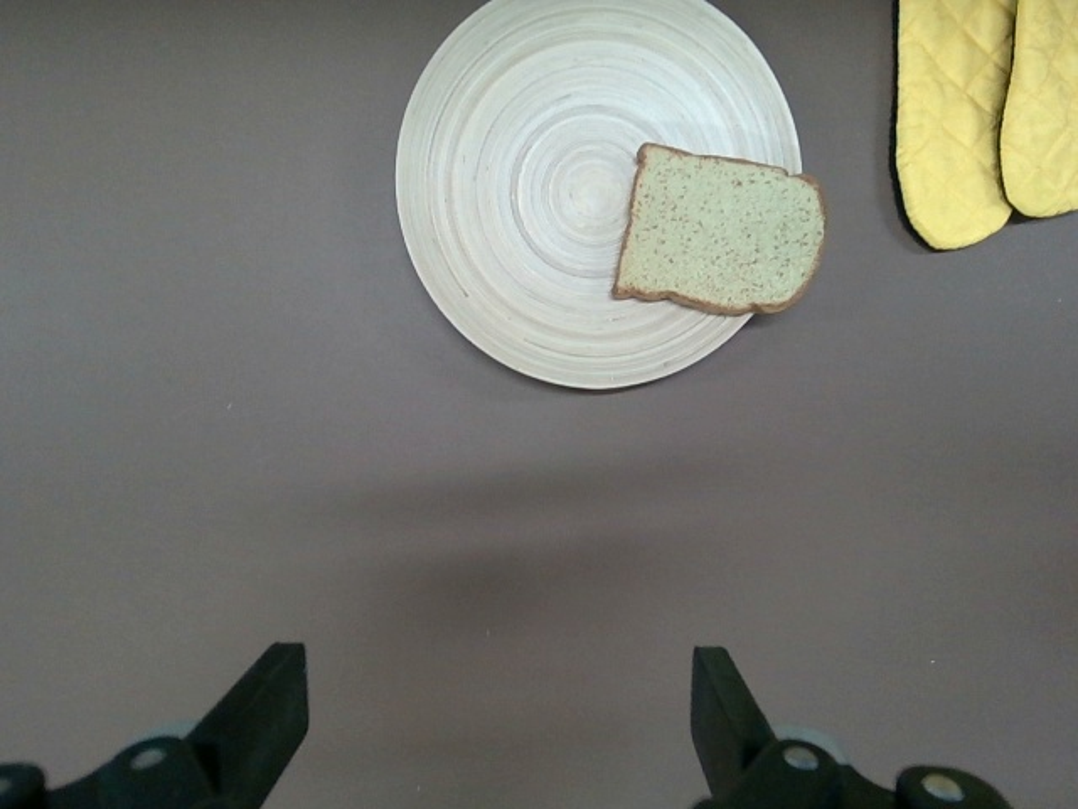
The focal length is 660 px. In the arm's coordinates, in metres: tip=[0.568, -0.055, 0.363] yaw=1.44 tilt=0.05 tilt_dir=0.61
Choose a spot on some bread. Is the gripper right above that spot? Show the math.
Bread: at (725, 235)
Going straight down, the gripper lands at: (516, 431)
Offset right in the picture ≈ 0.159 m
Offset up in the picture ≈ 0.148 m
Picture right, in the arm's axes = (cos(yaw), sin(yaw)) = (cos(1.44), sin(1.44)) = (0.130, 0.991)
Picture up, in the arm's axes = (-sin(yaw), cos(yaw)) = (-0.991, 0.130)
Move = offset right × picture right + offset up × picture up = 0.159 × (0.130, 0.991) + 0.148 × (-0.991, 0.130) = (-0.126, 0.177) m
New position = tip + move = (0.568, -0.055) + (-0.126, 0.177) = (0.442, 0.122) m
Distance to move = √((-0.126)² + 0.177²) = 0.217 m
Lined up (within 0.02 m)? 0.217 ≥ 0.02, so no
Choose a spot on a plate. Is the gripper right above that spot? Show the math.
Plate: at (533, 110)
Going straight down, the gripper lands at: (516, 431)
Offset right in the picture ≈ 0.020 m
Offset up in the picture ≈ 0.249 m
Picture right, in the arm's axes = (cos(yaw), sin(yaw)) = (cos(1.44), sin(1.44)) = (0.130, 0.991)
Picture up, in the arm's axes = (-sin(yaw), cos(yaw)) = (-0.991, 0.130)
Move = offset right × picture right + offset up × picture up = 0.020 × (0.130, 0.991) + 0.249 × (-0.991, 0.130) = (-0.244, 0.052) m
New position = tip + move = (0.568, -0.055) + (-0.244, 0.052) = (0.324, -0.003) m
Distance to move = √((-0.244)² + 0.052²) = 0.249 m
Lined up (within 0.02 m)? 0.249 ≥ 0.02, so no
